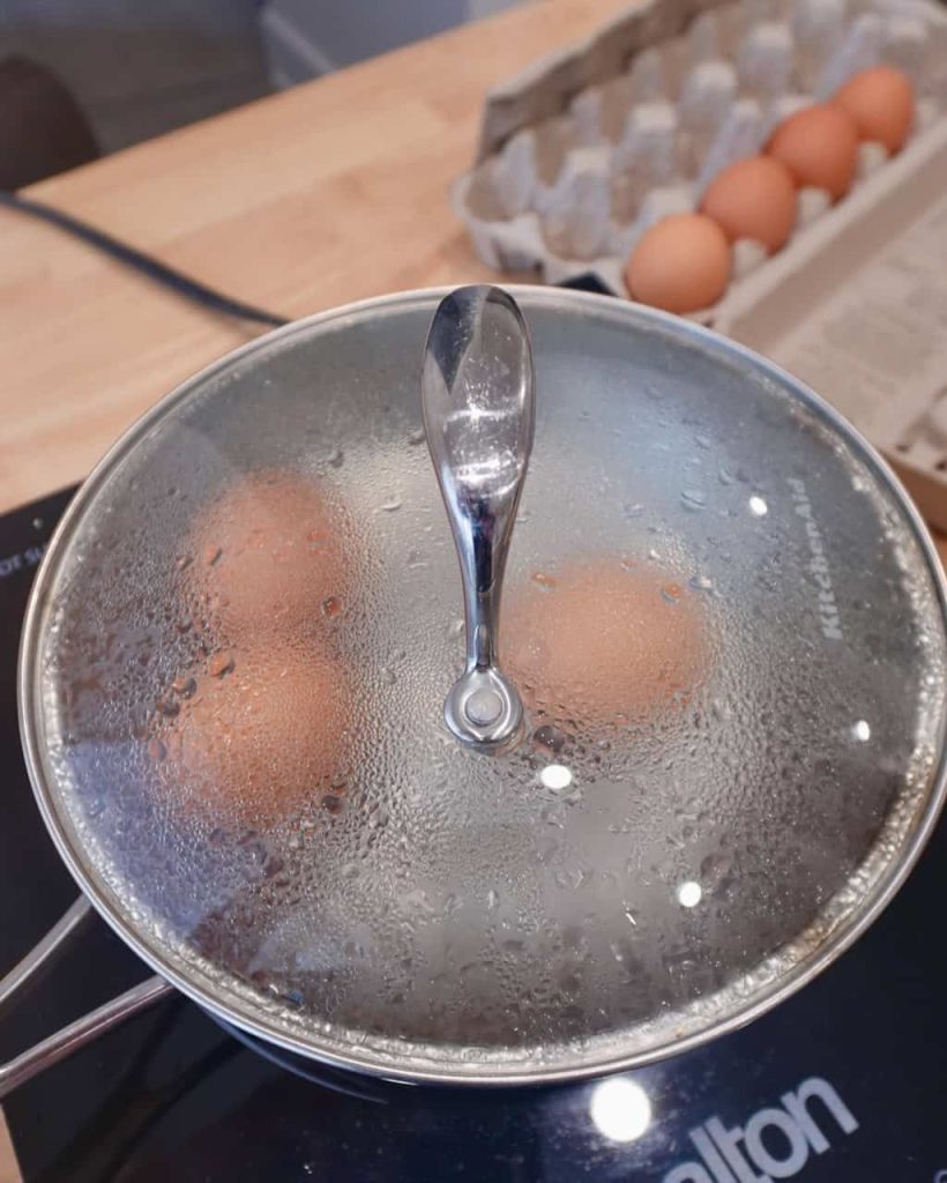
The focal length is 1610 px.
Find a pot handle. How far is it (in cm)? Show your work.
Pixel: (482, 484)
Edges: (478, 285), (485, 750)
Size in the image = sqrt((485 - 478)^2 + (750 - 285)^2) = 465 px
True size ≈ 10.6 cm
Depth = focal length * true size / size in the image = 1610 * 10.6 / 465 = 36.7 cm
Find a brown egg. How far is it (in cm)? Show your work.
Pixel: (605, 642)
Edges: (504, 640), (707, 642)
Size in the image = sqrt((707 - 504)^2 + (642 - 640)^2) = 203 px
True size ≈ 5.0 cm
Depth = focal length * true size / size in the image = 1610 * 5.0 / 203 = 39.7 cm
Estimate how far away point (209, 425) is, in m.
0.433
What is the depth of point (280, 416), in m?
0.438
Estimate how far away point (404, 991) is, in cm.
35.7
